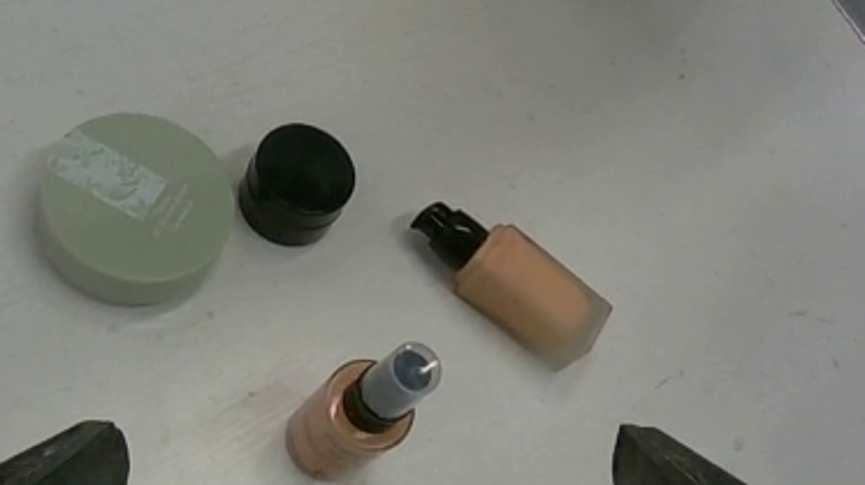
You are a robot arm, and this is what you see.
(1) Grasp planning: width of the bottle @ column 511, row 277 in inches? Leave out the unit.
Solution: 1.6
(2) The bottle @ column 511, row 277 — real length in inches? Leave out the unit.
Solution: 4.0
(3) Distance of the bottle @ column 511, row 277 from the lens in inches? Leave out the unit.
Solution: 16.5
